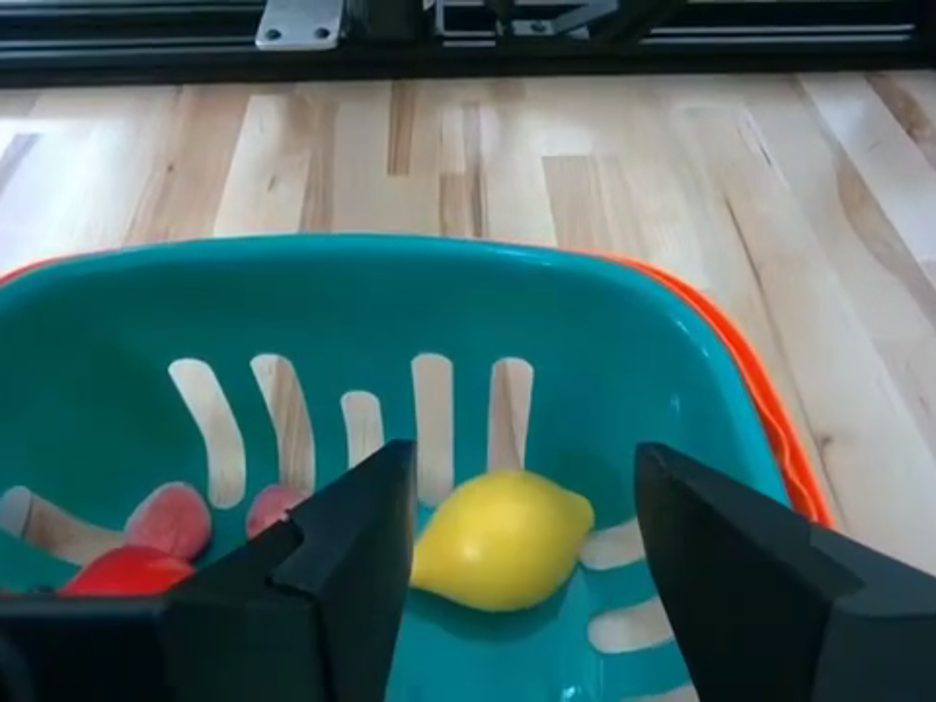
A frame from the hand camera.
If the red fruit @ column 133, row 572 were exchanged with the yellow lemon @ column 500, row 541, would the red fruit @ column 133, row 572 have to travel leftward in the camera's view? No.
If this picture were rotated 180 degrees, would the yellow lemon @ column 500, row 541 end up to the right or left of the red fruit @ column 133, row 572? Left.
